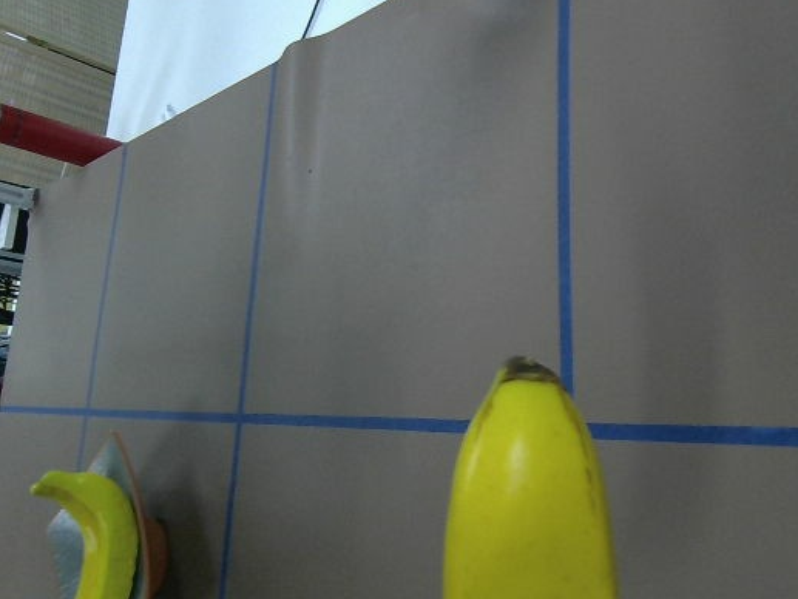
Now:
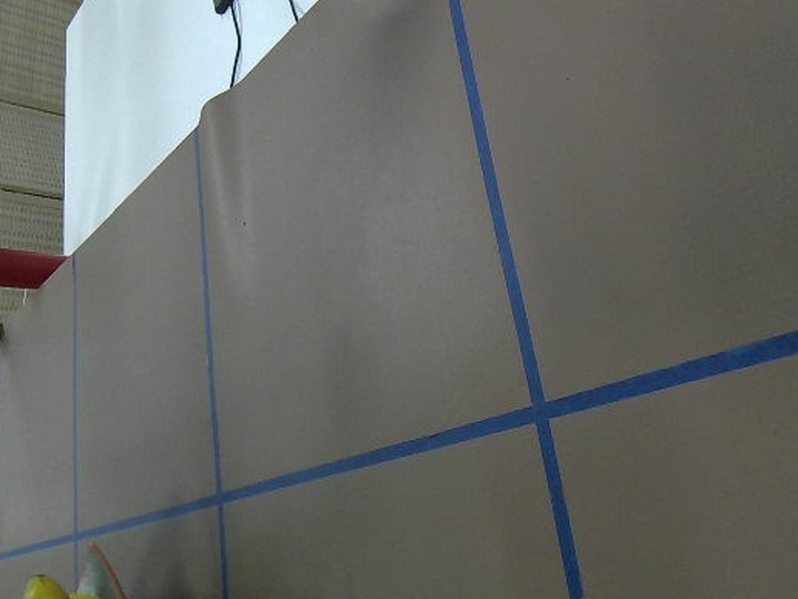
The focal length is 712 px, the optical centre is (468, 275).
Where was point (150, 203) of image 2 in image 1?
[216, 121]
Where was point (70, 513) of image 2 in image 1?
[84, 390]
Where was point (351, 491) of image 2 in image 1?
[370, 448]
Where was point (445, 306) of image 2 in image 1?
[495, 309]
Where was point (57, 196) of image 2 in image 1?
[105, 69]
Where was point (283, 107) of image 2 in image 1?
[371, 71]
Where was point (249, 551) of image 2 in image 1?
[260, 473]
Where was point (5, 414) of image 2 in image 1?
[29, 278]
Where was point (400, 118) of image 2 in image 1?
[487, 120]
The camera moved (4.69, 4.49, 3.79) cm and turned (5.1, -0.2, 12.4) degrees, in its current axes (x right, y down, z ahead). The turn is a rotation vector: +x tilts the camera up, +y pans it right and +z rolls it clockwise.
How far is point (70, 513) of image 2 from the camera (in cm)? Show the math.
In image 1: (84, 390)
Lens distortion: small
Without the rotation = (84, 390) rotated by (-5.1, 0.2, -12.4) degrees = (119, 537)
Parallax in x = 119 − 70 = 49 px
Pixels from centre = 119 − 468 = -349 px
Depth = (focal length × move right − pixels from centre × move ahead) / parallax = (712 × 4.69 − (-349) × 3.79) / 49 = (3339.28 − (-1322.71)) / 49 = 4661.99 / 49 = 95.1 cm
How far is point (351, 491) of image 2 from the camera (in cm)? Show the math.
In image 1: (370, 448)
Lens distortion: small
Without the rotation = (370, 448) rotated by (-5.1, 0.2, -12.4) degrees = (417, 534)
Parallax in x = 417 − 351 = 66 px
Pixels from centre = 417 − 468 = -51 px
Depth = (focal length × move right − pixels from centre × move ahead) / parallax = (712 × 4.69 − (-51) × 3.79) / 66 = (3339.28 − (-193.29)) / 66 = 3532.57 / 66 = 53.5 cm
